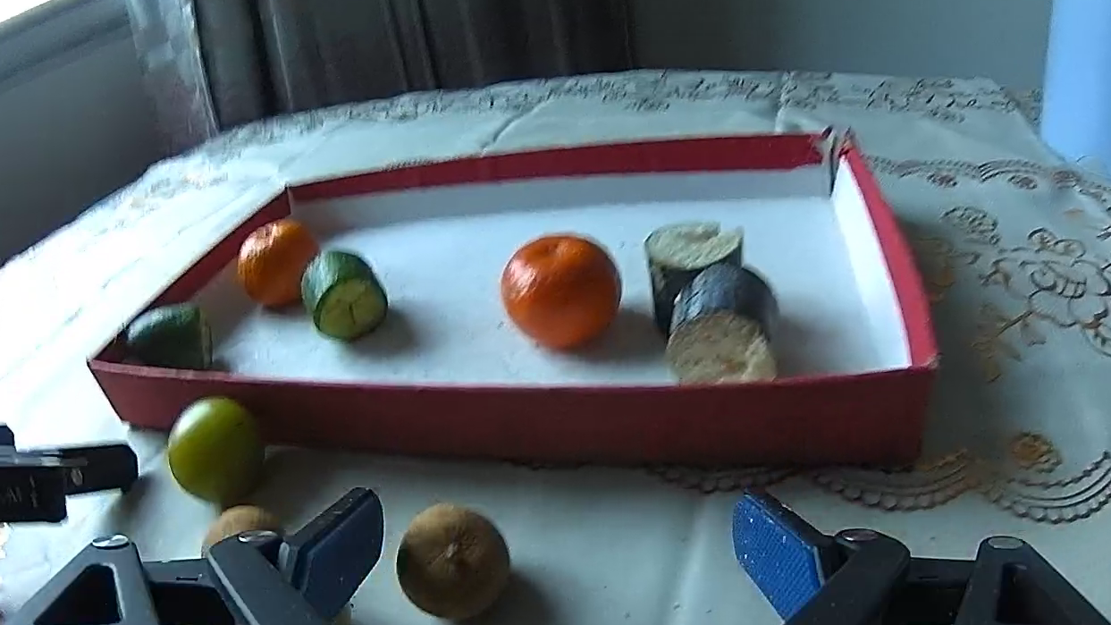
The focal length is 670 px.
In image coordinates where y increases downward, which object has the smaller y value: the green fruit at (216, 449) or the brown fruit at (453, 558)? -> The green fruit
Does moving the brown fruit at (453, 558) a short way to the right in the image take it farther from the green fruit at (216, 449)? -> Yes
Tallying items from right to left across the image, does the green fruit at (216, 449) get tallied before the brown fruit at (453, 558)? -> No
